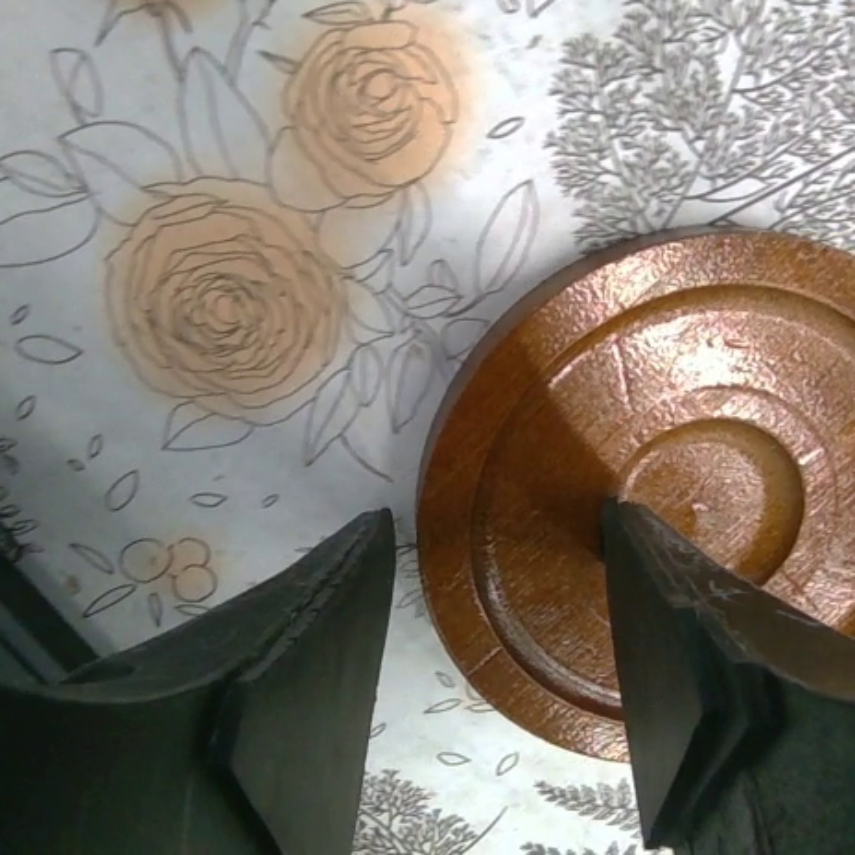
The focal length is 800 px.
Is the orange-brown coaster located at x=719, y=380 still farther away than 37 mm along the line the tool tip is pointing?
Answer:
nope
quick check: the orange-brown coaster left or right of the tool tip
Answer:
right
